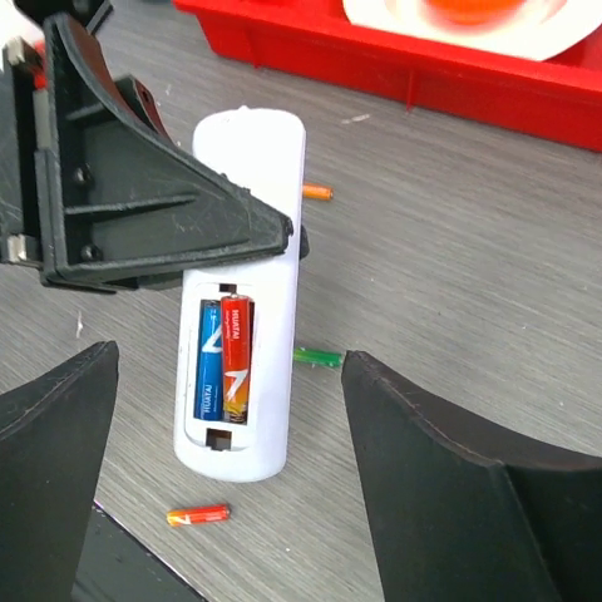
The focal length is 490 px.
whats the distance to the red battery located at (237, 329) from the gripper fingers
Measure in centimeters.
2.8

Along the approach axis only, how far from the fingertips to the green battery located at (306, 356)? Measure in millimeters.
112

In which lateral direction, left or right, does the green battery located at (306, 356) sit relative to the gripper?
right

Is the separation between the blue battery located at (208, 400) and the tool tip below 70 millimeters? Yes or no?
Yes.

